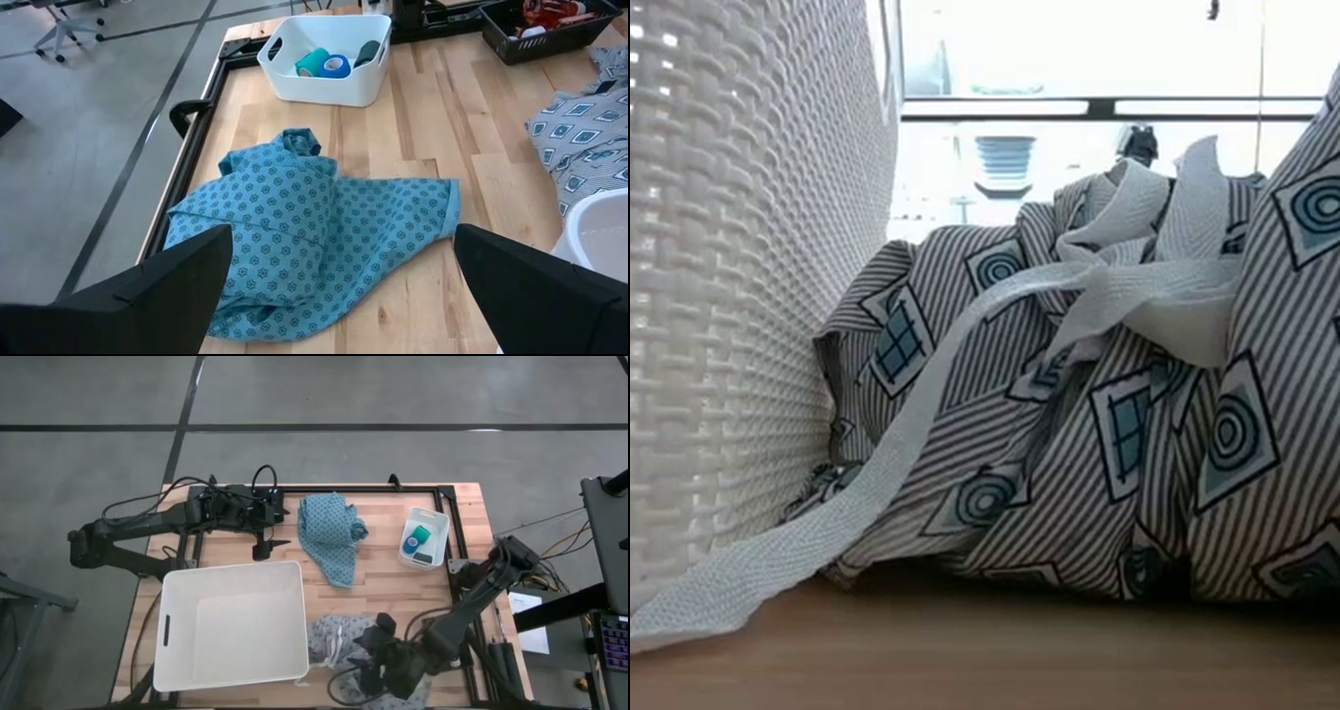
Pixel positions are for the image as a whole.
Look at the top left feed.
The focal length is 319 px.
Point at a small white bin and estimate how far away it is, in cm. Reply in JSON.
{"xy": [329, 87], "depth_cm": 48.6}
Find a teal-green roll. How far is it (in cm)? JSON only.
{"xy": [313, 64], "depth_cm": 51.6}
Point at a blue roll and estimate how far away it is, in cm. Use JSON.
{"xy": [338, 67], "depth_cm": 48.9}
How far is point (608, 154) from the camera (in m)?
0.28
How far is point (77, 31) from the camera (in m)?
3.00
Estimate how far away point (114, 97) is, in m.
2.28
